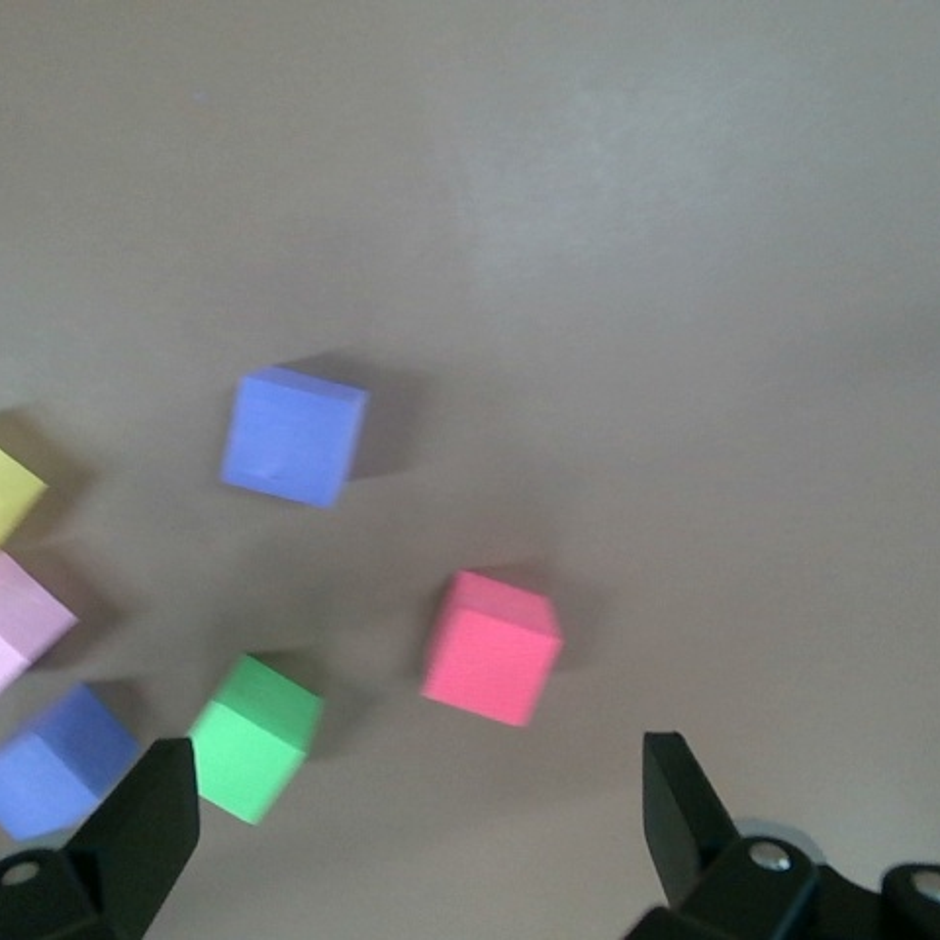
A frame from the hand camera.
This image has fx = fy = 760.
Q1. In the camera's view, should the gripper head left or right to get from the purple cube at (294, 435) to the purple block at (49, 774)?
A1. left

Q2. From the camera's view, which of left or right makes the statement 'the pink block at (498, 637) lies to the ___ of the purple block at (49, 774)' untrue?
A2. left

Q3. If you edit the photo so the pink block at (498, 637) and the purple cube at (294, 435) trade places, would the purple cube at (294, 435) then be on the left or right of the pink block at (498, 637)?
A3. right

